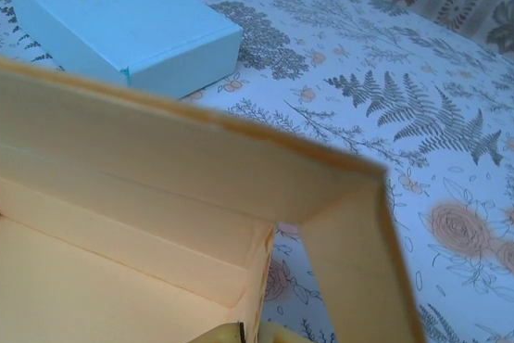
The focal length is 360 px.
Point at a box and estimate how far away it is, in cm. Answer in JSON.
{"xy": [150, 39], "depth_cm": 24.3}
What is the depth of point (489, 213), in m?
0.255
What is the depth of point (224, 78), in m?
0.298
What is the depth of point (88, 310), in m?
0.170
